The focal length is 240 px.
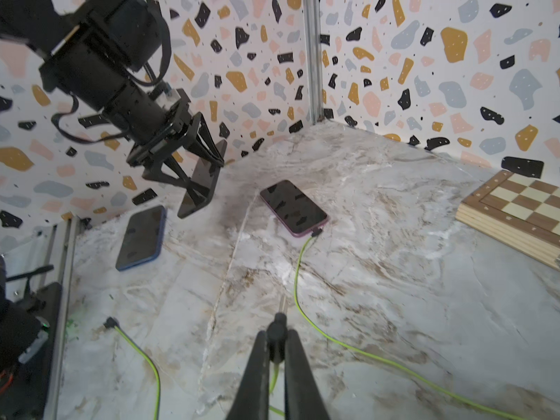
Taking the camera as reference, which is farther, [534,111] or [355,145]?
[355,145]

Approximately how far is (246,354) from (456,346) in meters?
0.221

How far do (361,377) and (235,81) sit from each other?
64.6 centimetres

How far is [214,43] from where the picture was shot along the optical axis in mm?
563

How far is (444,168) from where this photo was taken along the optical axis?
18.29 inches

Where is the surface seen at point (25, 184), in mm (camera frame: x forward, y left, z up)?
(480, 526, 48)

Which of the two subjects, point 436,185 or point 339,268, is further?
point 436,185

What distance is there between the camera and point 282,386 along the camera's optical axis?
24.0 cm

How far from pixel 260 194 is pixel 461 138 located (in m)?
0.429

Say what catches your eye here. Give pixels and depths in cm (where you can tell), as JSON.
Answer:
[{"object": "loose black plug", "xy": [111, 321], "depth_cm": 32.0}, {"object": "blue-edged phone", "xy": [140, 238], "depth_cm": 43.9}, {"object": "black phone", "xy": [201, 181], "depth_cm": 38.7}, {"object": "pink-edged phone", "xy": [293, 207], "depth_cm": 43.5}, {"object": "yellow-green earphone cable", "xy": [298, 275]}, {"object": "wooden chessboard box", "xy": [543, 215], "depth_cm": 30.9}]

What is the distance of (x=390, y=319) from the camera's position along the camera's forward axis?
0.272 metres

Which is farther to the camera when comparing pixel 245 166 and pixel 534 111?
pixel 245 166

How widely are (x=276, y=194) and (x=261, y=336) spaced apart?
388 millimetres

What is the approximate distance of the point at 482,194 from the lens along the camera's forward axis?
1.153ft

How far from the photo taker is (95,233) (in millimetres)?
487

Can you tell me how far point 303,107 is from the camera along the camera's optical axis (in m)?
0.772

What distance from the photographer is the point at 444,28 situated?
1.434 feet

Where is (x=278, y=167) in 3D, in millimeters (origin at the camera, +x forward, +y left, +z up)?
(570, 4, 96)
